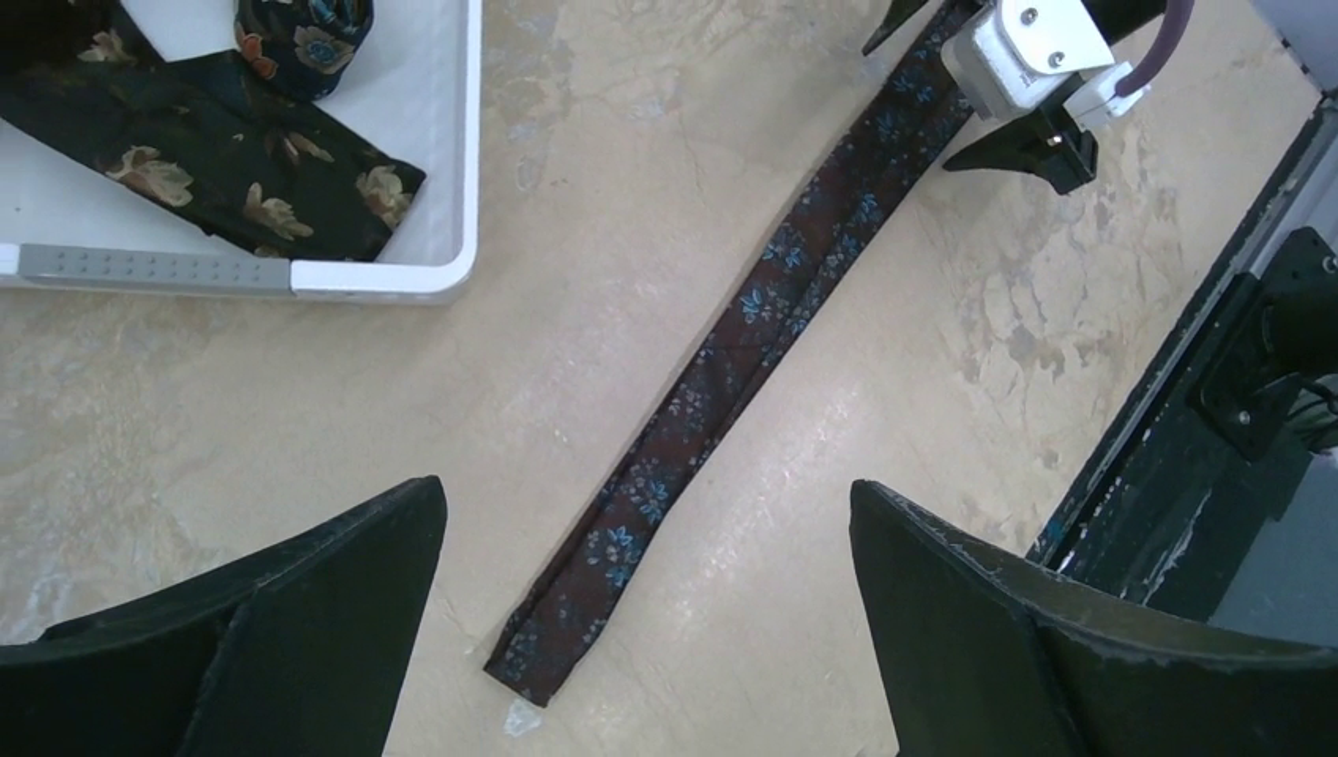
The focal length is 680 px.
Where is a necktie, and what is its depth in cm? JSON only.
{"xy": [889, 149], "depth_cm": 42.5}
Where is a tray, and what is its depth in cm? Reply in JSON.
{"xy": [406, 122], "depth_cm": 34.4}
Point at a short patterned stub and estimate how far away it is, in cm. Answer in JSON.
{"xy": [298, 35], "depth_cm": 29.2}
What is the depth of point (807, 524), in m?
0.384
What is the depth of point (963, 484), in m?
0.418
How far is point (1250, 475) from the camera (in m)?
0.480
